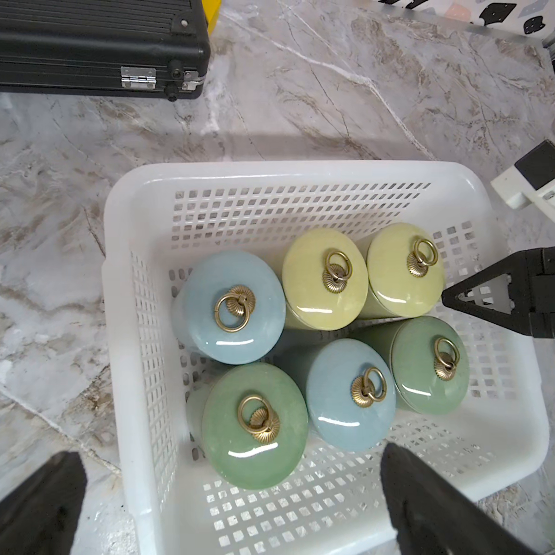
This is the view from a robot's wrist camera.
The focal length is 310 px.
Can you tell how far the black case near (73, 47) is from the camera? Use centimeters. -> Estimated at 26 cm.
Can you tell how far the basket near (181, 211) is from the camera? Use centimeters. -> Estimated at 24 cm.
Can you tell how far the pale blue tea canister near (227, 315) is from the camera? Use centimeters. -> Estimated at 21 cm.
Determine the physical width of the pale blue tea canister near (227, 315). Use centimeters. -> I'd estimate 8 cm.
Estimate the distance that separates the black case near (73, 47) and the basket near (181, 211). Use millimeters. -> Close to 165 mm.
